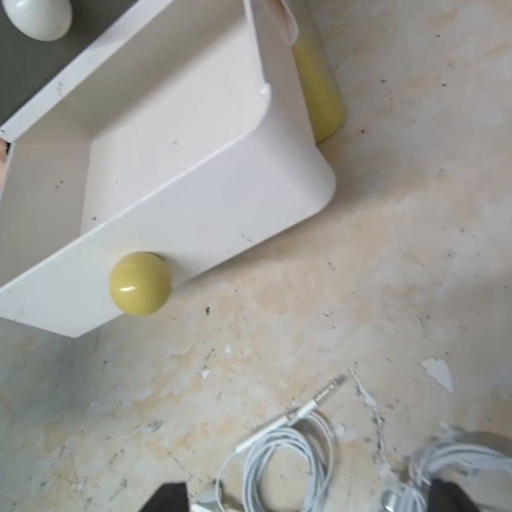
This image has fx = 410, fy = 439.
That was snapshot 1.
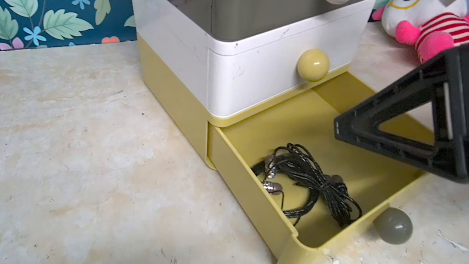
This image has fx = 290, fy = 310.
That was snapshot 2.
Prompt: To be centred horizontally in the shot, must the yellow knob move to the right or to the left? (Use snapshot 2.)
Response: left

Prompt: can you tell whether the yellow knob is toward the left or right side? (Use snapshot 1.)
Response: left

